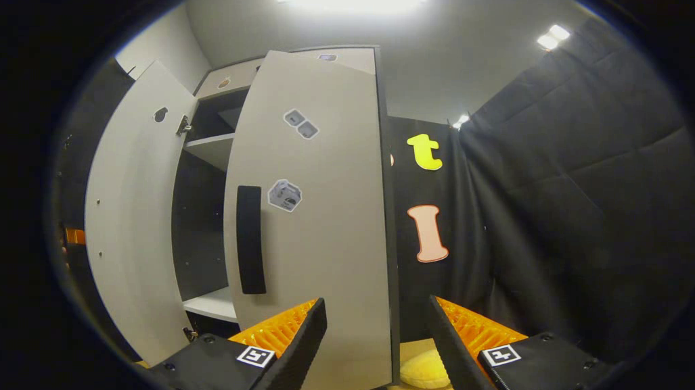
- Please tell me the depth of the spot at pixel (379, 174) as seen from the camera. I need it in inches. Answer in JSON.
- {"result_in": 14.1}
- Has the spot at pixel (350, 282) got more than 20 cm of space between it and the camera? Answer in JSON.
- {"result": true}
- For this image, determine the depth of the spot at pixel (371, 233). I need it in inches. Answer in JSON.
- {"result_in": 13.2}
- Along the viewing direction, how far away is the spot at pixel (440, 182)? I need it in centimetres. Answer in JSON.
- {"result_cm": 104.9}
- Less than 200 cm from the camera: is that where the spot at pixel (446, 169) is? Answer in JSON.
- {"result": true}
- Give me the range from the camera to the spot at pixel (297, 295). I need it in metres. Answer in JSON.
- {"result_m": 0.289}
